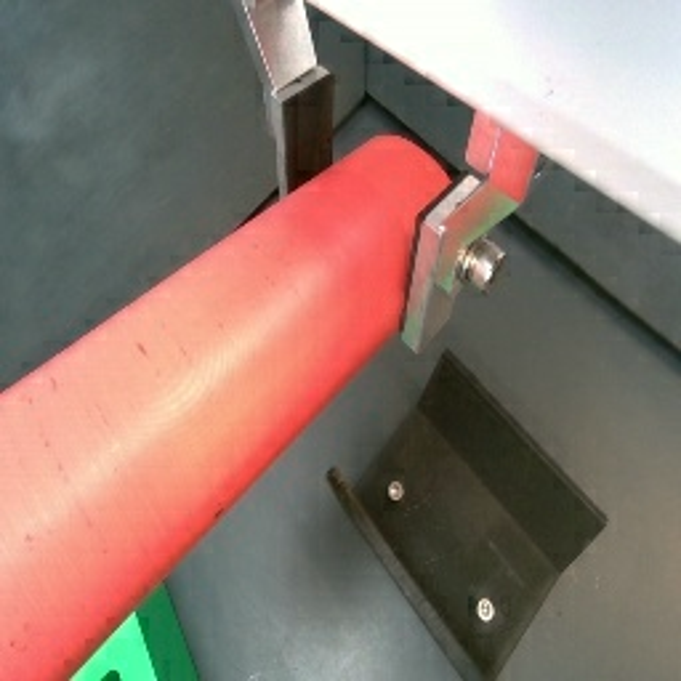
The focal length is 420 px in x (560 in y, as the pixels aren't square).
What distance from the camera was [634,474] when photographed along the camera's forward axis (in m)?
0.273

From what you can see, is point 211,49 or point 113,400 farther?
point 211,49

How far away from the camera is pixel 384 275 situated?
0.138 metres

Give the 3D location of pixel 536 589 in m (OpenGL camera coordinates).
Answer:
(0.125, -0.113, -0.254)

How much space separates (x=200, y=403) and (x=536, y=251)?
12.44 inches

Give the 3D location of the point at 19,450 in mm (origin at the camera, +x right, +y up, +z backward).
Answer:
(-68, -18, -90)

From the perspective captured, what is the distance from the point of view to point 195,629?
0.927 feet

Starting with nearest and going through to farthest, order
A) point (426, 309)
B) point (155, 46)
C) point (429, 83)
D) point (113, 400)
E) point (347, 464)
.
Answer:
1. point (113, 400)
2. point (426, 309)
3. point (347, 464)
4. point (155, 46)
5. point (429, 83)

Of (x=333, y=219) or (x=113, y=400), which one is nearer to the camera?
(x=113, y=400)

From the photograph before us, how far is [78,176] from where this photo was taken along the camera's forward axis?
33.1cm

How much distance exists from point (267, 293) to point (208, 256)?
24 mm

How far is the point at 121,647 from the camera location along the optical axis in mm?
238

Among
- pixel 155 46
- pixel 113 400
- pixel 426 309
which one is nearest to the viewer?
pixel 113 400

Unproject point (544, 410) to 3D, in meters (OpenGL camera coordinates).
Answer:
(0.151, -0.036, -0.296)

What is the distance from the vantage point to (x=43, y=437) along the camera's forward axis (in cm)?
9.2

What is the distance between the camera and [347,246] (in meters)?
0.133

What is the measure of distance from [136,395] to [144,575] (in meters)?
0.033

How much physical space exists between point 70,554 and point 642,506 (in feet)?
1.033

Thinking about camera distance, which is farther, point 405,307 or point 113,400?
point 405,307

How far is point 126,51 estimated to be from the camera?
33.1 cm

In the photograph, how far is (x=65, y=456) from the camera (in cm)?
9.1

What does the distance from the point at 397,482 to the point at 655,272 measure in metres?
0.214
